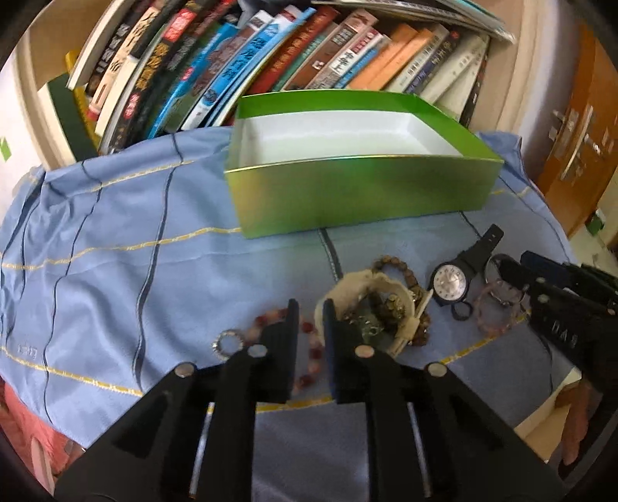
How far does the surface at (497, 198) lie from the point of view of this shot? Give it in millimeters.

254 mm.

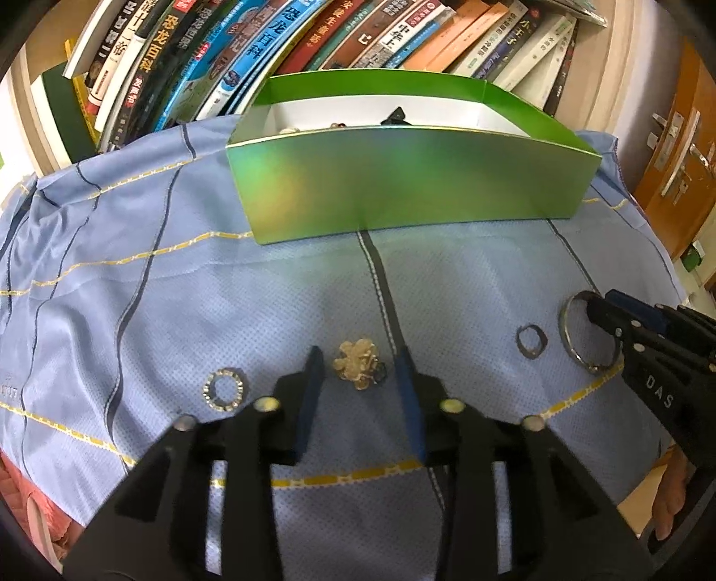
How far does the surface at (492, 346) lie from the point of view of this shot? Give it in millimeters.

135 mm.

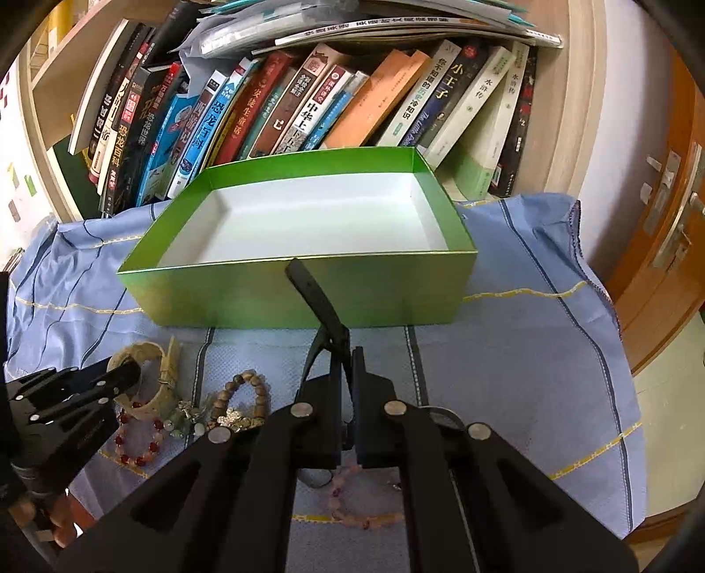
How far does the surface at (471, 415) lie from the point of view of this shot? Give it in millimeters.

154 mm.

